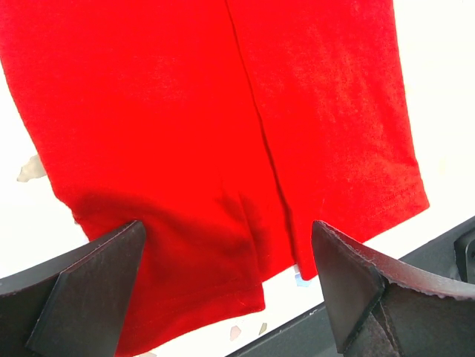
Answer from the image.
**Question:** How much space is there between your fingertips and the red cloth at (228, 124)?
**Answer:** Approx. 59 millimeters

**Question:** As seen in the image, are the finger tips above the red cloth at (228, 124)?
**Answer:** No

